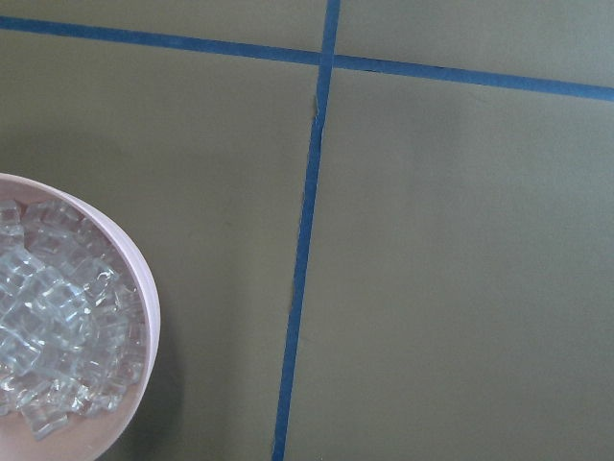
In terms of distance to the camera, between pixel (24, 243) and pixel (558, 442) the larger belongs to pixel (558, 442).
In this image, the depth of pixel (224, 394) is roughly 37.3 cm.
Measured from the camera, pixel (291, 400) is 37.3 cm away.
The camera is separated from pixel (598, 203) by 35.8 cm.
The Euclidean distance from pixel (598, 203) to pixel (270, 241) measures 26.8 cm.
